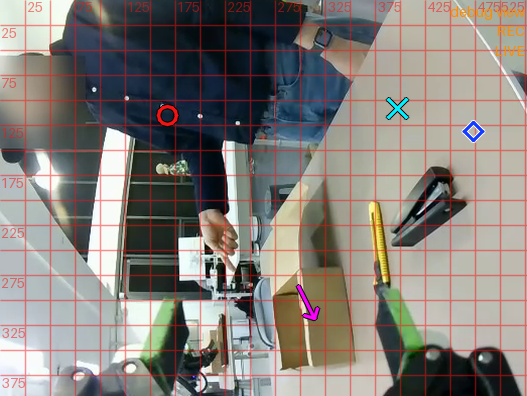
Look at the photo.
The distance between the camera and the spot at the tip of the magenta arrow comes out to 23.8 inches.
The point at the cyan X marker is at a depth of 19.1 inches.
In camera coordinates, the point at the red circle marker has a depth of 31.9 inches.
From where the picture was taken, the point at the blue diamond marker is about 13.4 inches away.
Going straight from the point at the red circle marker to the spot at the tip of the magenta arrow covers 21.5 inches.
